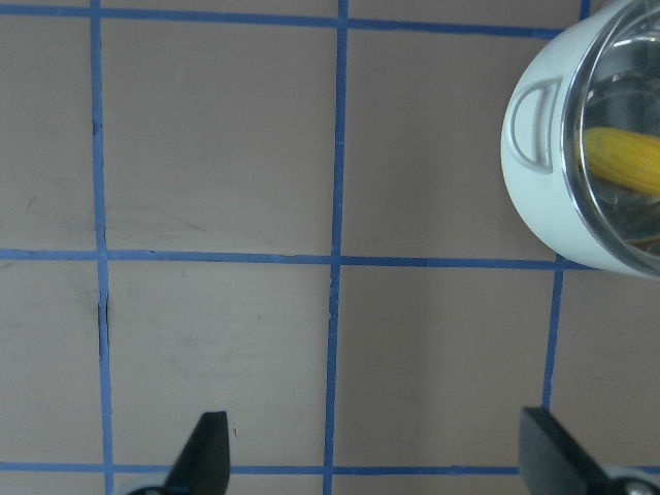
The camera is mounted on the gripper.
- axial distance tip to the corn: 26.7 centimeters
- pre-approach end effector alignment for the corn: 24.2 centimeters right, then 11.0 centimeters up
